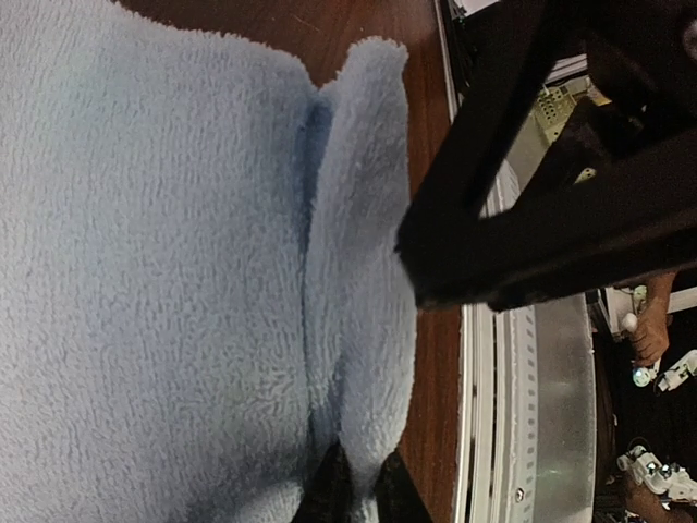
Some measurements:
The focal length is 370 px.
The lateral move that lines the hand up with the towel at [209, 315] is 3.4 cm to the left.
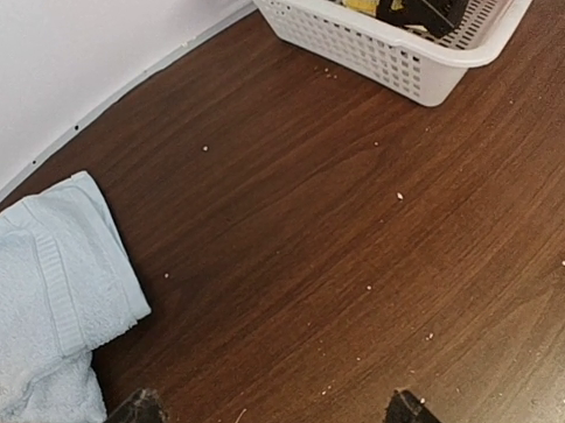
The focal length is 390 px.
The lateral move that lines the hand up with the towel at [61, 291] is 17.2 cm to the left.
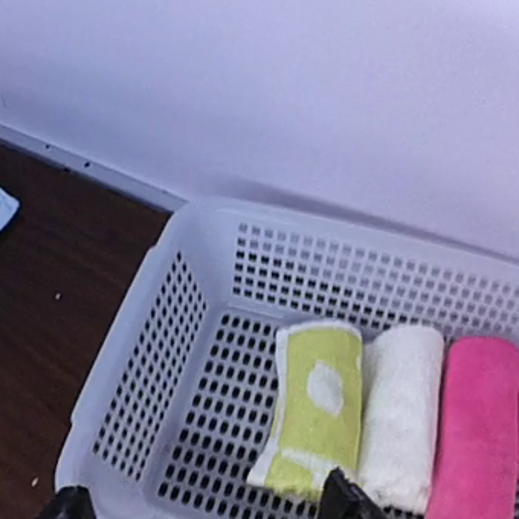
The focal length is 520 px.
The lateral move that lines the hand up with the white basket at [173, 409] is 2.3 cm to the left.
